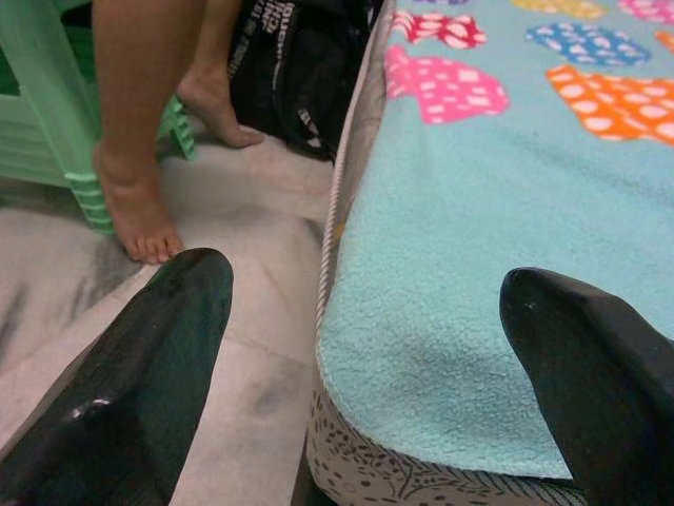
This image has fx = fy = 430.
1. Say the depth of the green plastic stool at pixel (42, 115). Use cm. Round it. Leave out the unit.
67
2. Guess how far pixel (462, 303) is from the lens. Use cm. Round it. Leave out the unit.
19
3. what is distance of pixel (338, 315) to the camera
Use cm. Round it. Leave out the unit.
19
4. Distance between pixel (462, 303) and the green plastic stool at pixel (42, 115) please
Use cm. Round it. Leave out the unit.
74
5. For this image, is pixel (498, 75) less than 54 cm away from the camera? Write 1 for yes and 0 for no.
1
